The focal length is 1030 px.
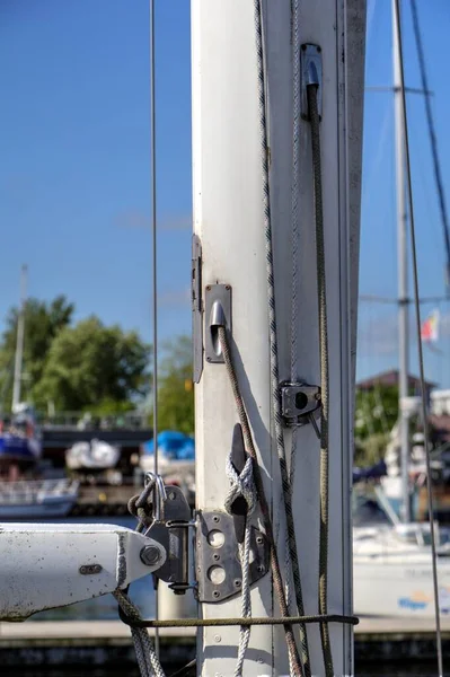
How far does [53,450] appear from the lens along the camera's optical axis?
67.8 metres

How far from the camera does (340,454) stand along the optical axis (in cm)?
251

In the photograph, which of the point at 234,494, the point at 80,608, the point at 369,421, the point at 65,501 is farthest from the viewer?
the point at 65,501

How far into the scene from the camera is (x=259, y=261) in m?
2.50

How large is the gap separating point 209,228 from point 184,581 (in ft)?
2.79

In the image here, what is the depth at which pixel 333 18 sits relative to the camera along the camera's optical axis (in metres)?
2.61

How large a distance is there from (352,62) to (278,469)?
3.66 ft

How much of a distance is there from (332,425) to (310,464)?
4.3 inches

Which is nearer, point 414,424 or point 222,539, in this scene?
point 222,539

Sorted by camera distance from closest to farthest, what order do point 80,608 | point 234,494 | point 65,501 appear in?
point 234,494 < point 80,608 < point 65,501

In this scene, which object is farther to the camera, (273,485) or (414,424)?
(414,424)

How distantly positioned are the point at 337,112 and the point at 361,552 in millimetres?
15362

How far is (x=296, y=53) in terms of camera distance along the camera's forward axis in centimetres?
254

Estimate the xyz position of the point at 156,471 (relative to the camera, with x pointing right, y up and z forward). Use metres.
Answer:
(-0.18, -0.34, 2.67)

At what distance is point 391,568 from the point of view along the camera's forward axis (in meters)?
16.3

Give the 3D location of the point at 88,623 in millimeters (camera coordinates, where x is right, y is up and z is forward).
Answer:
(-1762, -3676, 13320)

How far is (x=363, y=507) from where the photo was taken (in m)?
26.6

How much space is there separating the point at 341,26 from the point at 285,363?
0.88 m

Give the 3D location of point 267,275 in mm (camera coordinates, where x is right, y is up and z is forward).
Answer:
(103, 151, 2482)

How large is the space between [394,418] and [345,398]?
142 feet

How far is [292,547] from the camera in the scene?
2391 mm

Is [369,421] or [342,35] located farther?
[369,421]

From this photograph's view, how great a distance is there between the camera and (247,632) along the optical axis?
2.35 meters
